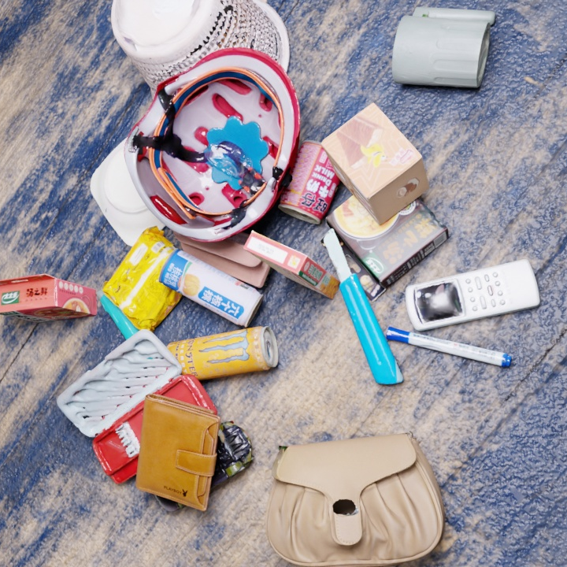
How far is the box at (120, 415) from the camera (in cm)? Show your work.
Endpoints: (96, 457), (199, 381)
Physical size ~ 17.2 cm
Size in the image = sqrt((199 - 96)**2 + (457 - 381)**2) = 128 px
Focal length ~ 720 px
Depth = focal length * physical size / size in the image = 720 * 17.2 / 128 = 96.8 cm
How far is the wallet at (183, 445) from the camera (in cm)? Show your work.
Endpoints: (184, 402), (172, 501)
Physical size ~ 12.7 cm
Size in the image = sqrt((184 - 172)**2 + (501 - 402)**2) = 100 px
Depth = focal length * physical size / size in the image = 720 * 12.7 / 100 = 91.4 cm
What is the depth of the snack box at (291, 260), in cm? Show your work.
Endpoints: (246, 240), (338, 287)
Physical size ~ 12.7 cm
Size in the image = sqrt((338 - 246)**2 + (287 - 240)**2) = 103 px
Depth = focal length * physical size / size in the image = 720 * 12.7 / 103 = 88.8 cm
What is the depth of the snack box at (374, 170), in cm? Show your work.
Endpoints: (347, 121), (409, 204)
Physical size ~ 12.3 cm
Size in the image = sqrt((409 - 347)**2 + (204 - 121)**2) = 104 px
Depth = focal length * physical size / size in the image = 720 * 12.3 / 104 = 85.2 cm
